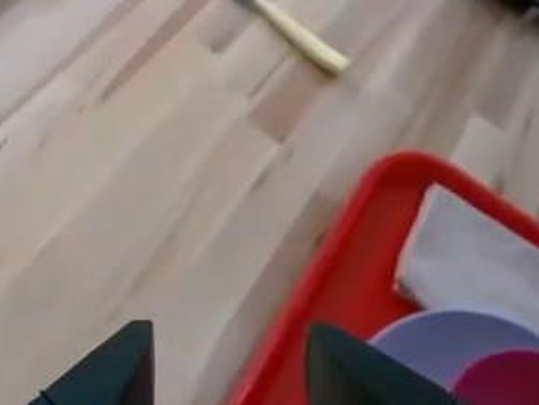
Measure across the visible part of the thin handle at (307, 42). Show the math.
Actual size ~ 10.7 cm
Edges: (254, 3), (343, 69)
Size in the image = sqrt((343 - 254)**2 + (69 - 3)**2) = 111 px
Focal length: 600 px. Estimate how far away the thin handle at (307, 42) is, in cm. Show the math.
Depth = focal length * actual size / size in the image = 600 * 10.7 / 111 = 57.8 cm
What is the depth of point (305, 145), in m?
0.51
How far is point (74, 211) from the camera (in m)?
0.43
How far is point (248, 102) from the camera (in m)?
0.52
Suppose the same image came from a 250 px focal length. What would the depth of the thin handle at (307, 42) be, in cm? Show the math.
Depth = focal length * actual size / size in the image = 250 * 10.7 / 111 = 24.1 cm
